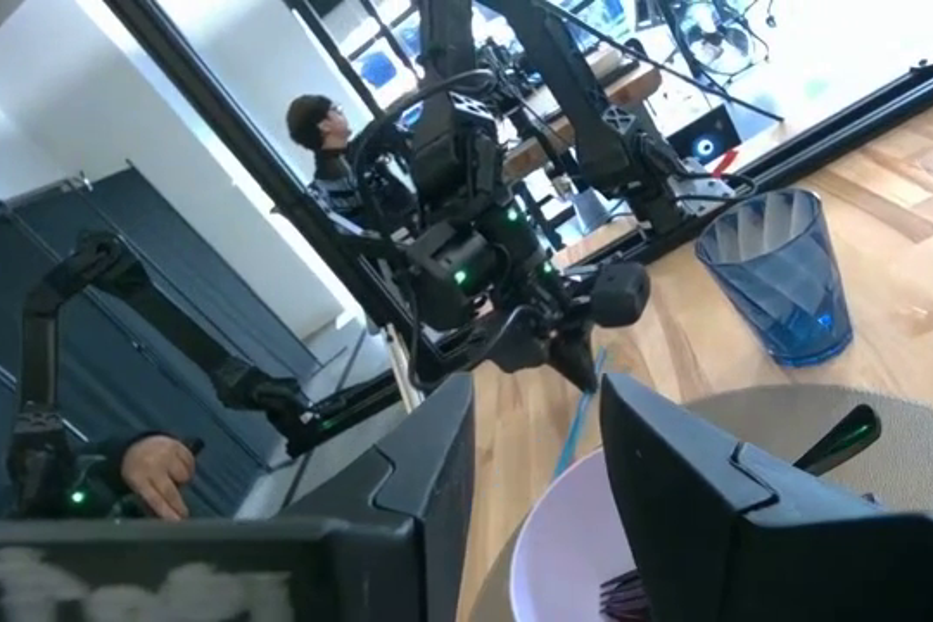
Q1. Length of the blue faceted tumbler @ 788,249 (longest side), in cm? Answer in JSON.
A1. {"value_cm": 13.1}

